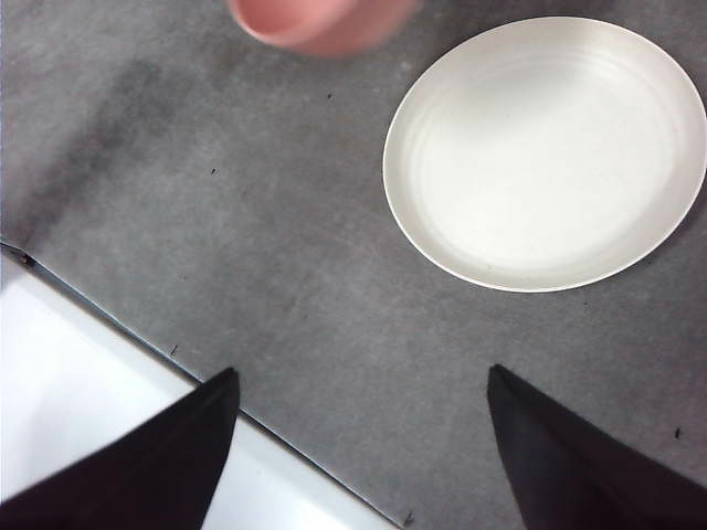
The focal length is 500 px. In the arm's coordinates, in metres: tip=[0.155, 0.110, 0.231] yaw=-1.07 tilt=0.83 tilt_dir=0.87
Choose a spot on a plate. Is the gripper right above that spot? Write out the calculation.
Plate: pixel (546, 149)
Where the gripper would land: (487, 434)
Gap right in the image ≈ 0.057 m
Gap up in the image ≈ 0.190 m
Image right, in the arm's axes = (cos(yaw), sin(yaw)) = (cos(-1.07), sin(-1.07)) = (0.480, -0.877)
Image up, in the arm's axes = (-sin(yaw), cos(yaw)) = (0.877, 0.480)
Move = gap right × image right + gap up × image up = 0.057 × (0.480, -0.877) + 0.190 × (0.877, 0.480) = (0.194, 0.041) m
New position = tip + move = (0.155, 0.110) + (0.194, 0.041) = (0.349, 0.151) m
Distance to move = √(0.194² + 0.041²) = 0.198 m
Lined up (within 0.02 m)? 0.198 ≥ 0.02, so no
